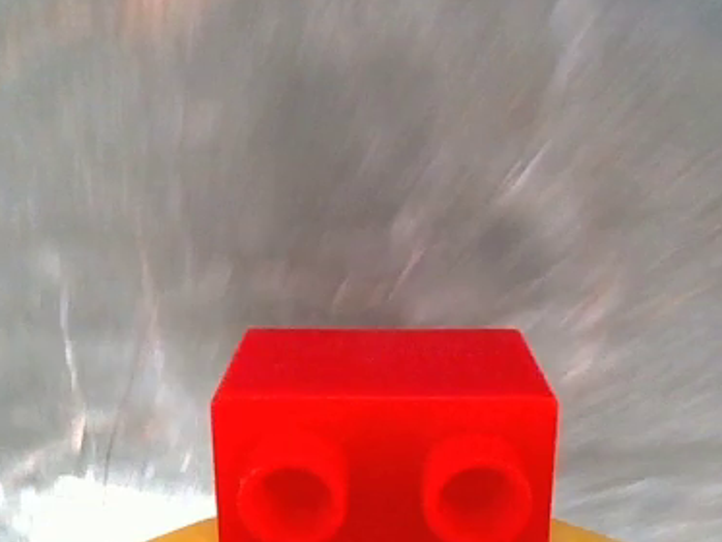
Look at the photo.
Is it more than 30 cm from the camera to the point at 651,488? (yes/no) no
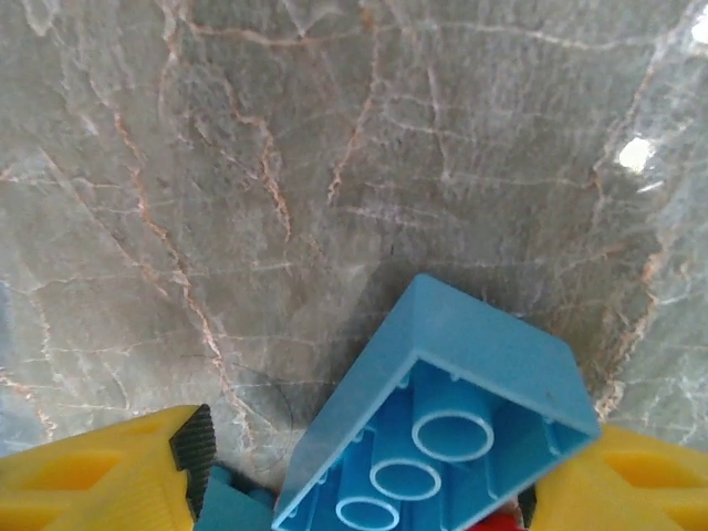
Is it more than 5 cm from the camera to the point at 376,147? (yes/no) yes
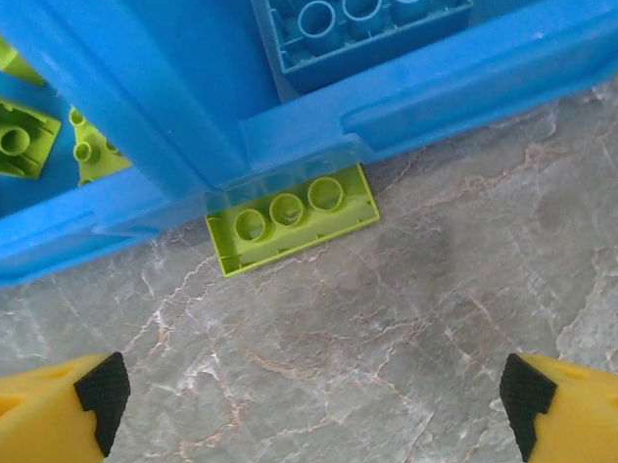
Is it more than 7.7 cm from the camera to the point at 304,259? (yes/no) yes
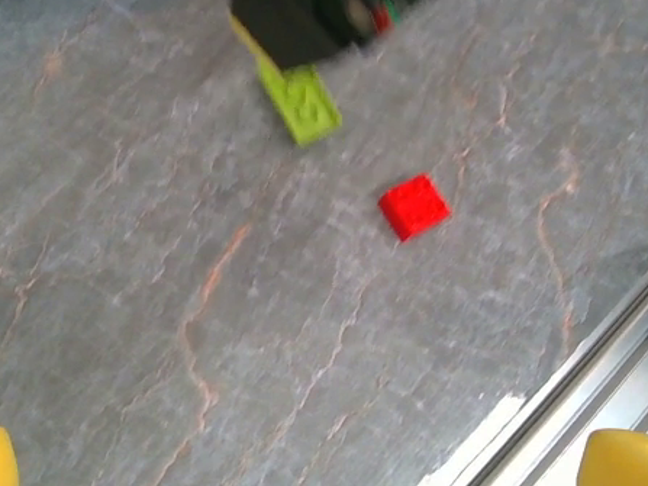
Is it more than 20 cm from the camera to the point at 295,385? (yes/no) yes
